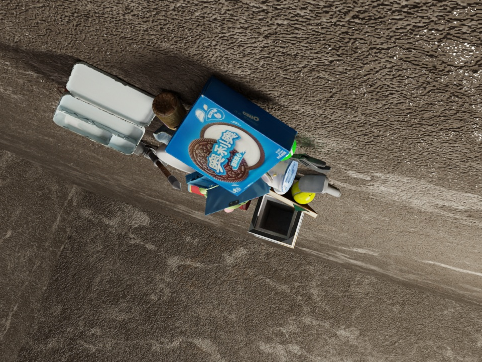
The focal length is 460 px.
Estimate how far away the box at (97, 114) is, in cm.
106.6
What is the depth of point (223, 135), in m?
0.90
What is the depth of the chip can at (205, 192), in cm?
159.5
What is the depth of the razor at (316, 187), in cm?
122.9
